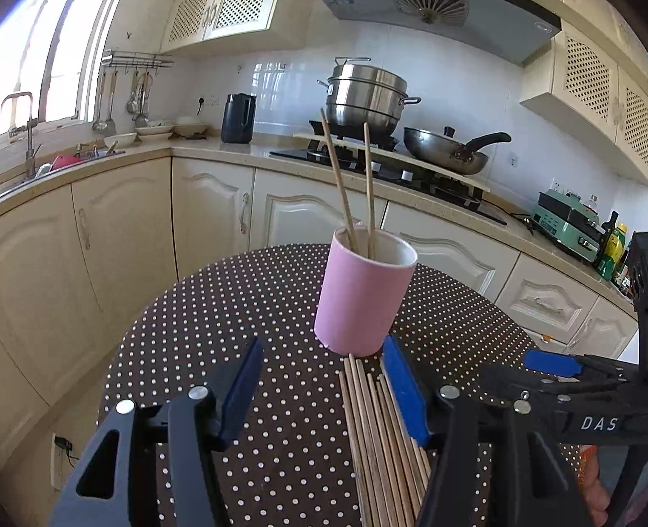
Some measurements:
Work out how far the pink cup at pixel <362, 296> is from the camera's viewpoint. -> 0.220 metres
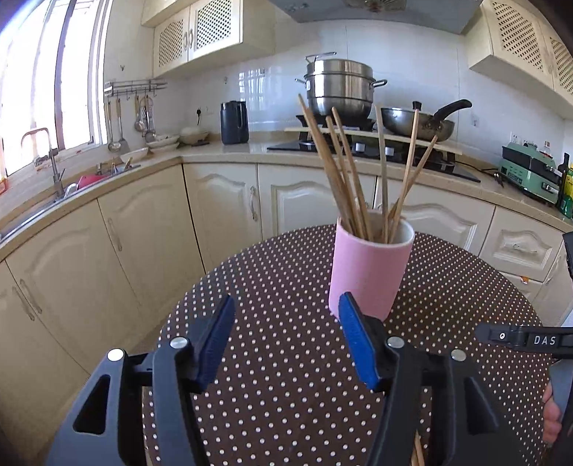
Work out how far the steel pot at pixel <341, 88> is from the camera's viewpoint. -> 0.701 metres
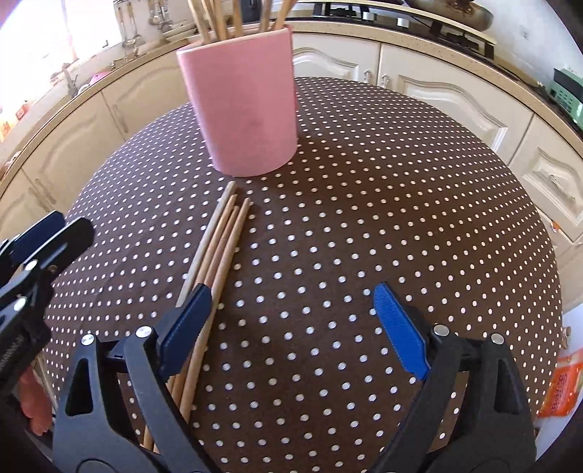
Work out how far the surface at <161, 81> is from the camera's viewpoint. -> 0.692 metres
